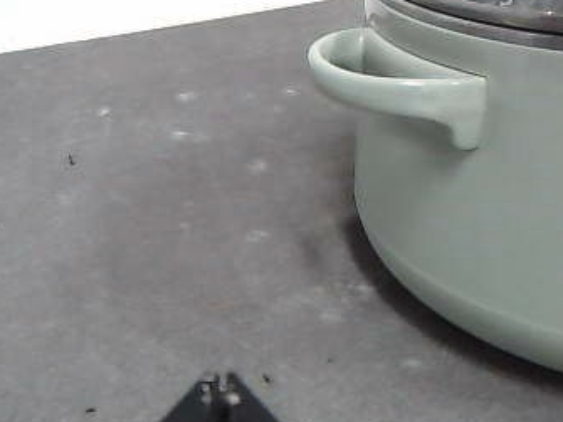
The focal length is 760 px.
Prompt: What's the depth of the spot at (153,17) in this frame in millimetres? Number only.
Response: 772

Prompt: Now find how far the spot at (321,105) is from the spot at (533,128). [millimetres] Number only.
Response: 322

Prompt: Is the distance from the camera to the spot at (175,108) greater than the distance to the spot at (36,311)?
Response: Yes.

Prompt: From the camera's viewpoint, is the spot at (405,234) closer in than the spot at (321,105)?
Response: Yes.

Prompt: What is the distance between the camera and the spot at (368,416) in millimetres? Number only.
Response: 289

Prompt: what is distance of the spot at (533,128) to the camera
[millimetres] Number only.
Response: 243

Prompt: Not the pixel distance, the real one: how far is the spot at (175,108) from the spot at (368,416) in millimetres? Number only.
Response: 342

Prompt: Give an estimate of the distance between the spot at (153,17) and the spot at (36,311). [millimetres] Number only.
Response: 482

